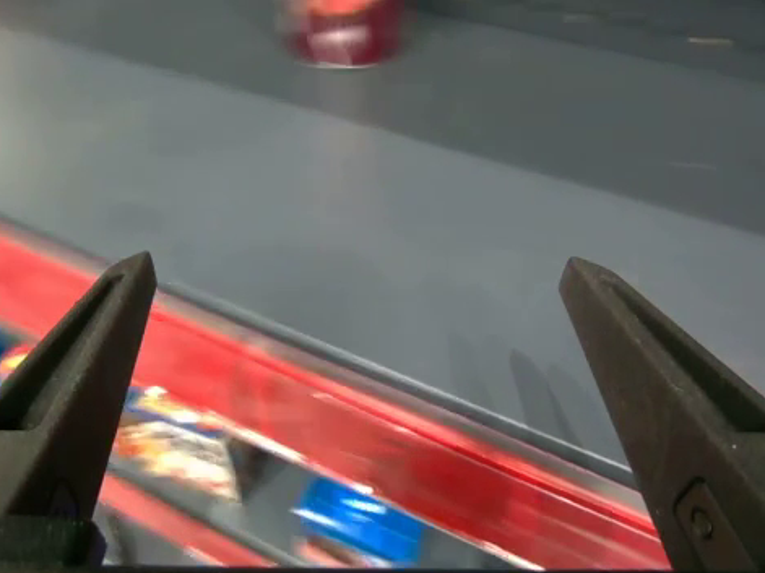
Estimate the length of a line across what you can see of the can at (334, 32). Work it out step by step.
Actual span ~ 6.9 cm
Edge pixels: (285, 32), (400, 32)
Apparent span = 400 - 285 = 115 px
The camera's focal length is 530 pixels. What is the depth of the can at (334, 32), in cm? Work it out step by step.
Distance = focal length * actual span / apparent span = 530 * 6.9 / 115 = 31.8 cm
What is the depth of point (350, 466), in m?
0.188
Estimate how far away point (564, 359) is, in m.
0.181
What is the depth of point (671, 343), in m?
0.093
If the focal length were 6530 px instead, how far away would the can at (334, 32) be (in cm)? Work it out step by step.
Distance = focal length * actual span / apparent span = 6530 * 6.9 / 115 = 391.8 cm
